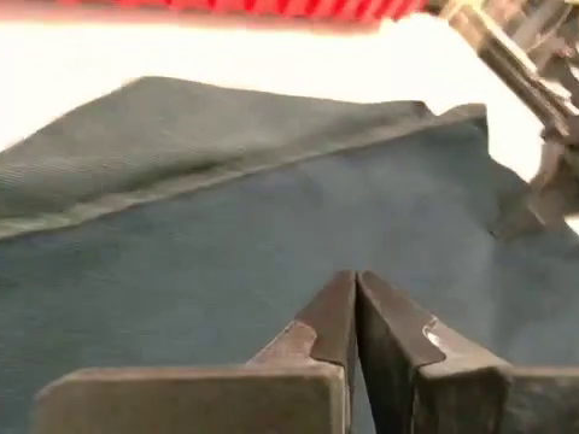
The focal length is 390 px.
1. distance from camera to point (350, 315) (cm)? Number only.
7.6
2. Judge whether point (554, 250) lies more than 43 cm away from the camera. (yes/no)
No
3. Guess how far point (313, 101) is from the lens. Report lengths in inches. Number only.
11.1
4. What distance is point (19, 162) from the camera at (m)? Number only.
0.179
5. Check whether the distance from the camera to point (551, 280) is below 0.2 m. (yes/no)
No
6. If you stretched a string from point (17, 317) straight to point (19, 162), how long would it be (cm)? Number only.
6.9
